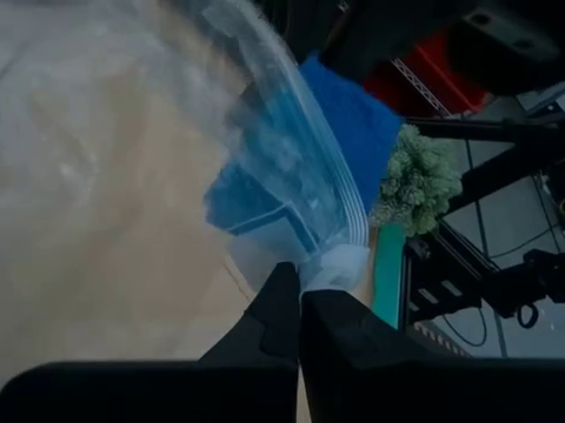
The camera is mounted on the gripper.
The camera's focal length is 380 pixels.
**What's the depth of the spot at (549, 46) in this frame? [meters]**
0.136 meters.

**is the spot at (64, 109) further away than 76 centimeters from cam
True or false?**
False.

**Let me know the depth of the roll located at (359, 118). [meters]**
0.120 meters.

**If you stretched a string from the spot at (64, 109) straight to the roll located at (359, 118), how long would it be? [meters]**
0.302 meters.

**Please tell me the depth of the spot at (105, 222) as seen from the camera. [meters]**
0.302 meters.

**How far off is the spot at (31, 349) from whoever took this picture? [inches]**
9.1 inches.

